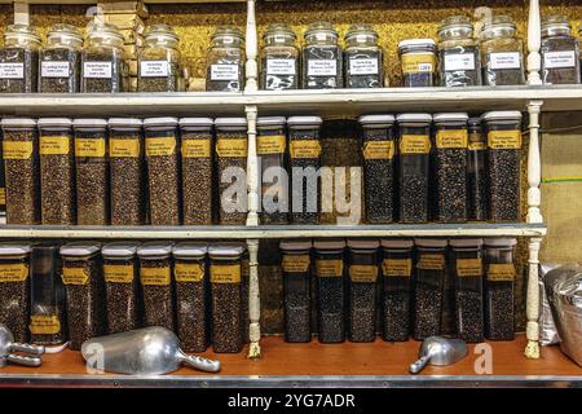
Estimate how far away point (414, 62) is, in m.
1.605
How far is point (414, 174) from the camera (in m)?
1.606
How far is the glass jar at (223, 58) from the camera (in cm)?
164.8
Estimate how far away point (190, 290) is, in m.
1.629
